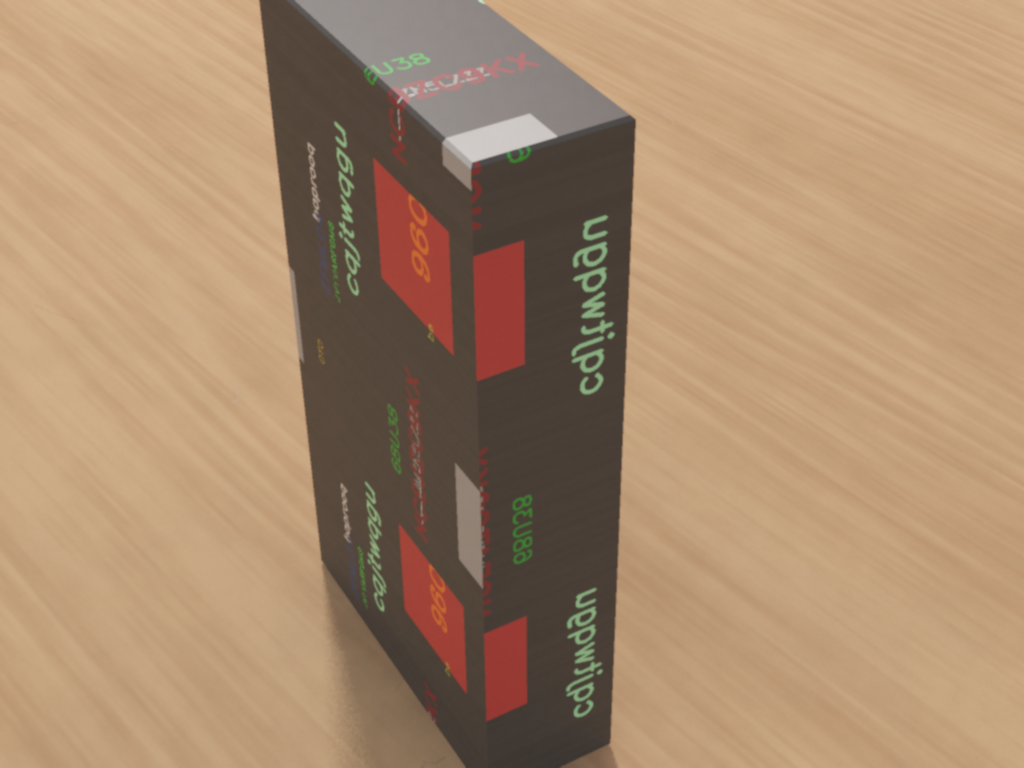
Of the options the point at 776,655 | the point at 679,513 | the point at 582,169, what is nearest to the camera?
the point at 582,169

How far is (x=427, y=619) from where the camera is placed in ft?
1.320

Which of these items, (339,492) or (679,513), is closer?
(339,492)

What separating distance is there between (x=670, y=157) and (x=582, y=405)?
0.319 meters

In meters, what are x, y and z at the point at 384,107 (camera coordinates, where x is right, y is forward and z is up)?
(-0.025, 0.323, 0.053)

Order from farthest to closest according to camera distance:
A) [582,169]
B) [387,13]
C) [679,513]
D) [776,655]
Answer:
[679,513]
[776,655]
[387,13]
[582,169]

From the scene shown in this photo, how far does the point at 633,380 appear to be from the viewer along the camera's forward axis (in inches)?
21.14

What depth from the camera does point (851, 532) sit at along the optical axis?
1.575ft

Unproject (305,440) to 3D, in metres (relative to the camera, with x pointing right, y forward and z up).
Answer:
(-0.064, 0.515, -0.017)

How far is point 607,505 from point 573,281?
64 mm

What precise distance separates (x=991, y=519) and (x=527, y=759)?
16.5cm

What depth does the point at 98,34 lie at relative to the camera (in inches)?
28.97

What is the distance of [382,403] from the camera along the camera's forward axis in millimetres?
380

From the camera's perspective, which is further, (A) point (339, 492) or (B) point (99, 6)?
(B) point (99, 6)

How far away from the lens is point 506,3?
756 mm

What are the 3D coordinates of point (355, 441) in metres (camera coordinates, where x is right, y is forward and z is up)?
(-0.038, 0.408, -0.014)

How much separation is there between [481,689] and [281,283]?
9.32 inches

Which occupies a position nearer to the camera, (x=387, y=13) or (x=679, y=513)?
(x=387, y=13)

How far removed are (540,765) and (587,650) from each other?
0.119 ft

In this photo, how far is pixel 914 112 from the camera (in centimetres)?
67.4

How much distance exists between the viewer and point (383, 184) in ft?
1.103

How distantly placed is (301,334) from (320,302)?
0.024 meters

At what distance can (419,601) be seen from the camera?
15.89 inches
